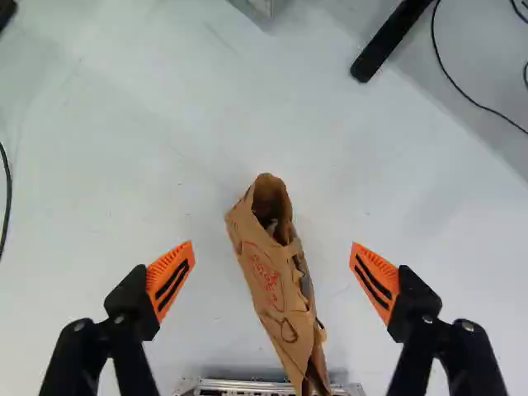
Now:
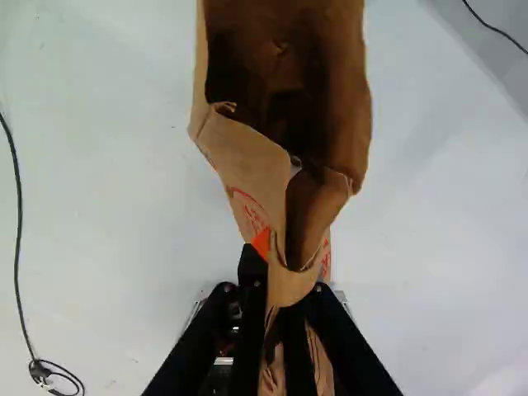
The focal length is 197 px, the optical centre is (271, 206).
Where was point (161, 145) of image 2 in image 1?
[164, 203]
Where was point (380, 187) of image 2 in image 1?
[394, 255]
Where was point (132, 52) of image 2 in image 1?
[151, 118]
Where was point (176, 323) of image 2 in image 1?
out of view
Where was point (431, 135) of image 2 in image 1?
[440, 203]
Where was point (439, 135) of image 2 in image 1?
[448, 203]
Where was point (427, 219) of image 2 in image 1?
[449, 292]
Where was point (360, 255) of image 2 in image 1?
[378, 334]
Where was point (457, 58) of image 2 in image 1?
[455, 134]
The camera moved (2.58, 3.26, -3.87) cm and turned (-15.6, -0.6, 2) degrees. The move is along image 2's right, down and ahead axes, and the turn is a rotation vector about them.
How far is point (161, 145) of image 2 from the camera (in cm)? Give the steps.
Same point in image 1: (164, 203)
Lens distortion: small
With the camera's turn undone = (164, 203) rotated by (15.6, 0.6, -2) degrees = (161, 152)
Parallax in y = 152 - 145 = 7 px, too small to triangulate
Depth ~ 63.4 cm
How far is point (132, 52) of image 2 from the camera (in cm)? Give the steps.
Same point in image 1: (151, 118)
Lens distortion: small
With the camera's turn undone = (151, 118) rotated by (15.6, 0.6, -2) degrees = (128, 49)
Parallax in x = 128 - 132 = -4 px, too small to triangulate
Depth ~ 54.9 cm
